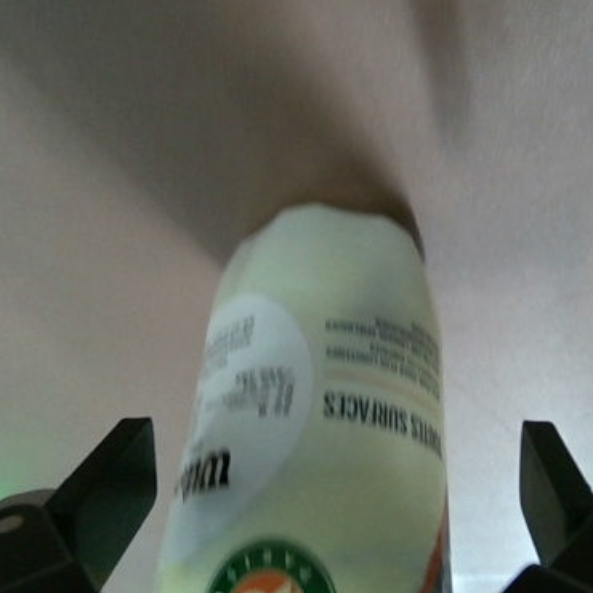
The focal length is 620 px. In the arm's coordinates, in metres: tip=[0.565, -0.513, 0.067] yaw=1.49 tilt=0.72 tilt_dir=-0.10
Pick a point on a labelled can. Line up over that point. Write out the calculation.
Labelled can: pixel (316, 407)
Going straight down, the gripper lands at: (348, 244)
Gap right in the image ≈ -0.003 m
Gap up in the image ≈ 0.029 m (measured parallel to the ground, though from here the point appears below the landing spot)
Image right, in the arm's axes = (cos(yaw), sin(yaw)) = (cos(1.49), sin(1.49)) = (0.081, 0.997)
Image up, in the arm's axes = (-sin(yaw), cos(yaw)) = (-0.997, 0.081)
Move = gap right × image right + gap up × image up = -0.003 × (0.081, 0.997) + 0.029 × (-0.997, 0.081) = (-0.029, -0.001) m
Target = tip + move = (0.565, -0.513) + (-0.029, -0.001) = (0.536, -0.514) m
Distance to move = √((-0.029)² + (-0.001)²) = 0.029 m
Lined up to begin with (within 0.02 m)? 0.029 ≥ 0.02, so no
